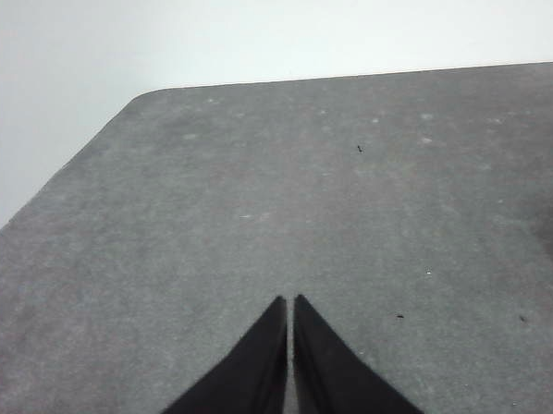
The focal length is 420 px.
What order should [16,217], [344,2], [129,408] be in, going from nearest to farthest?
[129,408] < [16,217] < [344,2]

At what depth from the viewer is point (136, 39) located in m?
0.673

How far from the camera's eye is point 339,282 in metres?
0.294

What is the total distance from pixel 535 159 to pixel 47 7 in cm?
70.0

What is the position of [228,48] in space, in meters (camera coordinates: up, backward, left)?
(0.252, -0.673, 0.075)

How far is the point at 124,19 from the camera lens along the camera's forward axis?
0.658m

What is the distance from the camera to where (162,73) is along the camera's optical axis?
2.293 feet

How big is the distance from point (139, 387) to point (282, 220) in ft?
0.570

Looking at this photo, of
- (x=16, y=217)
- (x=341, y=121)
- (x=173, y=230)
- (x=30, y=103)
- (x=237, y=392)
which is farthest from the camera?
(x=30, y=103)

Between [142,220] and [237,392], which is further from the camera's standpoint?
[142,220]

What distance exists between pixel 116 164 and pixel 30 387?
0.289m

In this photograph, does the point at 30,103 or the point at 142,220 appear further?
the point at 30,103

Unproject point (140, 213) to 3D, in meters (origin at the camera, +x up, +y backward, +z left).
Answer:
(-0.006, -0.393, 0.126)

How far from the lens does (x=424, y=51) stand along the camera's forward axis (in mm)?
661

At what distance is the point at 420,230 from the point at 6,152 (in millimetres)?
763

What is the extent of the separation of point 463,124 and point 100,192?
1.360ft

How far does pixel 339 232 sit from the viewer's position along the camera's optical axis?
13.42 inches

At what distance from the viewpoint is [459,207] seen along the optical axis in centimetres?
35.6

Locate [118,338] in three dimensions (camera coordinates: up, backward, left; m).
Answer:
(-0.084, -0.271, 0.100)

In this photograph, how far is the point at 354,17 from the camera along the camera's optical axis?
0.638 meters

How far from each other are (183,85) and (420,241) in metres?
0.525

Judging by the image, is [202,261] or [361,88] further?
[361,88]

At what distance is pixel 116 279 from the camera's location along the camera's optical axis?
12.57 inches
